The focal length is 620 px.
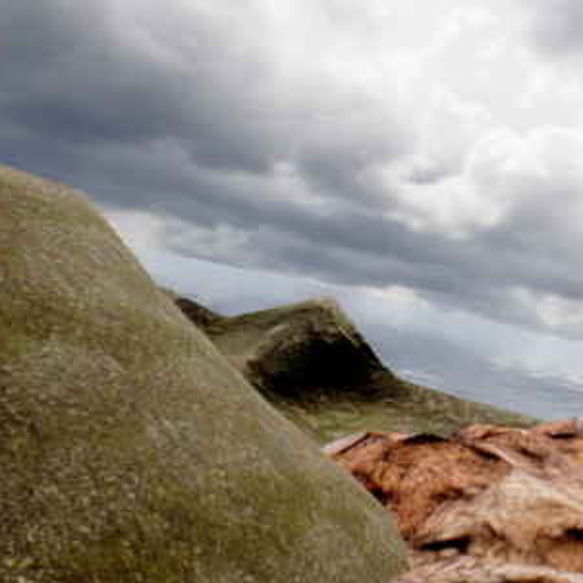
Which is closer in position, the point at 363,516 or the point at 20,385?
the point at 20,385

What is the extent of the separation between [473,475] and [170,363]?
8113 mm

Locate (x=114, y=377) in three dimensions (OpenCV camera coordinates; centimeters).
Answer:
(-232, 116, 934)

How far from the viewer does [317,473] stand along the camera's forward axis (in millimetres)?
12000

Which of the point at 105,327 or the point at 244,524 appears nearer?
the point at 244,524

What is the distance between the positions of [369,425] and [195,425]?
735 inches

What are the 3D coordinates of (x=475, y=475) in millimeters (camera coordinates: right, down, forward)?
(4497, 4430, 14585)

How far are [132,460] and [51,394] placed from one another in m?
1.26

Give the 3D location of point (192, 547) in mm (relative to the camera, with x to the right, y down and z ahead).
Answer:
(-1078, 3031, 8000)

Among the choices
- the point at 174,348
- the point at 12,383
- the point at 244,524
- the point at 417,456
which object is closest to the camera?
the point at 12,383

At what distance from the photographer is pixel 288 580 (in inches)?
342

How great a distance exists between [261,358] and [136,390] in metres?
19.8

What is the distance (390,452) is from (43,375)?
32.6 ft

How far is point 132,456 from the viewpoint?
331 inches

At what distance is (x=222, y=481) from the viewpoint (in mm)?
9211

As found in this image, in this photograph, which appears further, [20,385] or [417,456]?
[417,456]

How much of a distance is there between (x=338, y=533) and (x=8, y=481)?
5375mm

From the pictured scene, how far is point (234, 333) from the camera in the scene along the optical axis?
3285cm

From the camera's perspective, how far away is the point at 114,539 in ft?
24.3

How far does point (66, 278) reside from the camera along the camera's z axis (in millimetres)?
10541

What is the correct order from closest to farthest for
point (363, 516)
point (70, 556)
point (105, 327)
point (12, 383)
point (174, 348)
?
point (70, 556)
point (12, 383)
point (105, 327)
point (174, 348)
point (363, 516)

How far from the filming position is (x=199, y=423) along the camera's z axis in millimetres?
9893

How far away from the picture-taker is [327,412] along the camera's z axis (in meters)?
27.9
